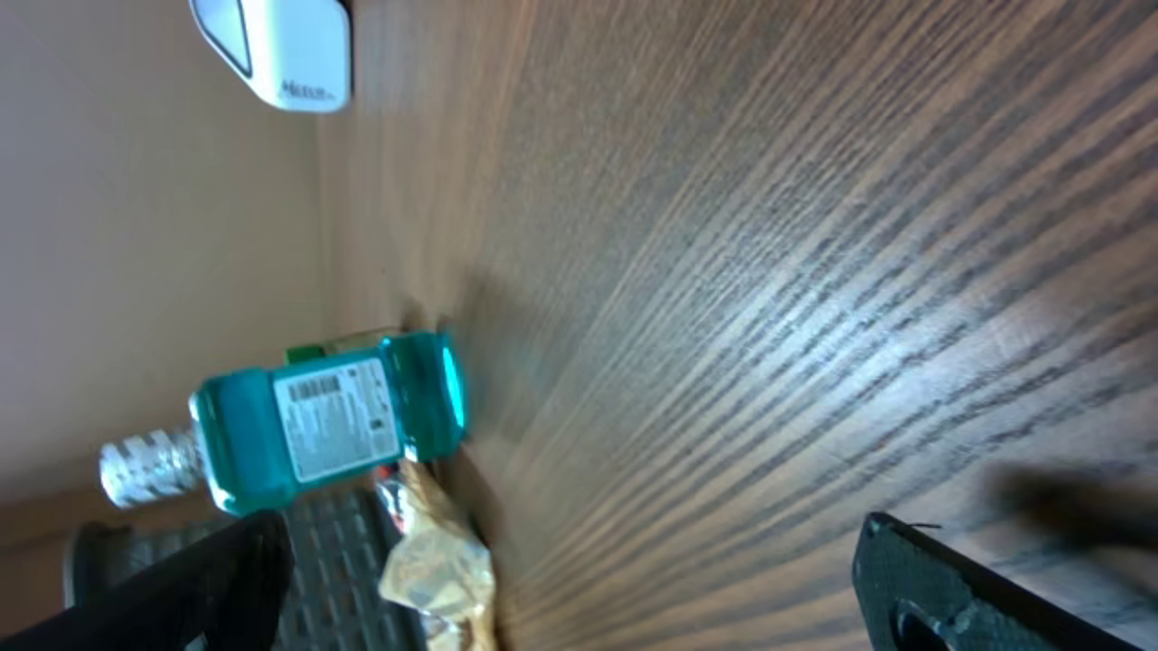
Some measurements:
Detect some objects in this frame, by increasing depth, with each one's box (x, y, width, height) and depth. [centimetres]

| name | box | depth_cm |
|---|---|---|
| teal mouthwash bottle | [101, 331, 366, 184] | 30.2 |
| crumpled plastic wrapper | [378, 461, 120, 190] | 33.9 |

